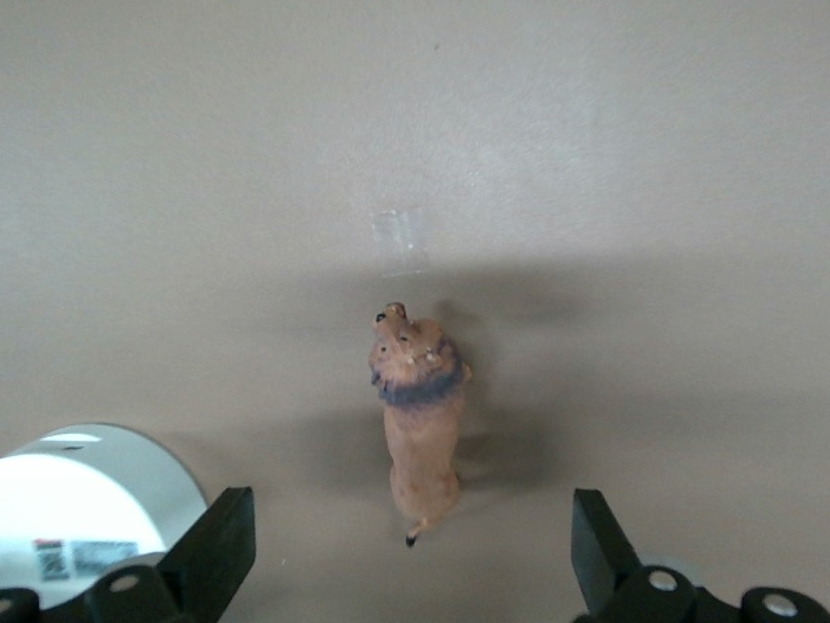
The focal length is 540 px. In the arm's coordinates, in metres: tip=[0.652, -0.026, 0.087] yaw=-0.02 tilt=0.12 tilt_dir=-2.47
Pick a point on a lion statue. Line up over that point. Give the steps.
Lion statue: pixel (417, 424)
Going straight down, the gripper lands at: (434, 435)
Gap right in the picture ≈ -0.006 m
Gap up in the picture ≈ 0.005 m
Picture right, in the arm's axes = (cos(yaw), sin(yaw)) = (cos(-0.02), sin(-0.02)) = (1.000, -0.020)
Picture up, in the arm's axes = (-sin(yaw), cos(yaw)) = (0.020, 1.000)
Move = gap right · picture right + gap up · picture up = -0.006 · (1.000, -0.020) + 0.005 · (0.020, 1.000) = (-0.006, 0.005) m
Target = tip + move = (0.652, -0.026) + (-0.006, 0.005) = (0.646, -0.021) m
Distance to move = √((-0.006)² + 0.005²) = 0.008 m
Lined up before moving (within 0.02 m)? 0.008 < 0.02, so yes
